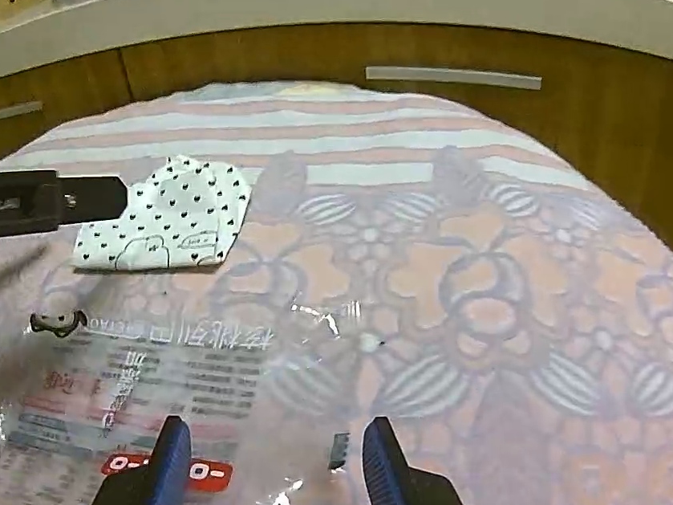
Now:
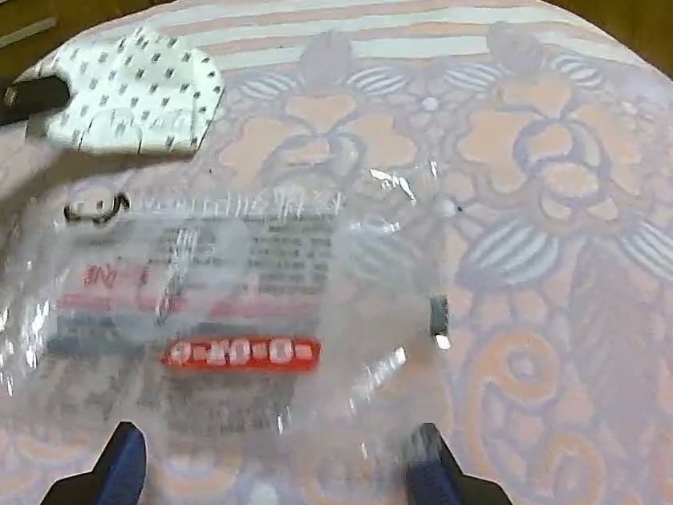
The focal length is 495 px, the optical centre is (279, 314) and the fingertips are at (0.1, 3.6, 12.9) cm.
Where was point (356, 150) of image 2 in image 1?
[296, 280]
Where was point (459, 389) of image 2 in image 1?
out of view
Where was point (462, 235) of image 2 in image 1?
[381, 369]
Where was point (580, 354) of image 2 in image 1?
[476, 481]
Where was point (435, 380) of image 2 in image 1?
[336, 501]
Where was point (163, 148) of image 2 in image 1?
[123, 268]
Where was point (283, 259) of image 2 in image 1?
[216, 384]
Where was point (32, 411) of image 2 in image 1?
out of view
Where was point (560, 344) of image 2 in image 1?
[458, 472]
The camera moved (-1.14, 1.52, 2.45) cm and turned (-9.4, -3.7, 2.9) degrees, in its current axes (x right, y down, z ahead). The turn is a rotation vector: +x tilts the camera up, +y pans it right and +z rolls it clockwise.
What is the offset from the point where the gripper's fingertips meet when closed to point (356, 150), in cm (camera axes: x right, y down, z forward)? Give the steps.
Same point in image 1: (296, 280)
Lens distortion: too large to triangulate
Depth by eye ~ 19.2 cm
Right of the camera ~ 3.1 cm
Down from the camera ~ -6.7 cm
From the fingertips = (right, down, depth) - fingertips = (3.1, -6.7, 19.2) - (0.1, 3.6, 12.9) = (3.0, -10.3, 6.3) cm
Between the fingers? no
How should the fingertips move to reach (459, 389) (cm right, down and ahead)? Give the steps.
Same point in image 1: out of view, so can't triangulate
Depth by eye ~ 13.1 cm
Right of the camera ~ 5.0 cm
Down from the camera ~ 2.1 cm
From the fingertips = (right, down, depth) - fingertips = (5.0, 2.1, 13.1) - (0.1, 3.6, 12.9) = (4.9, -1.5, 0.2) cm
Between the fingers? maybe
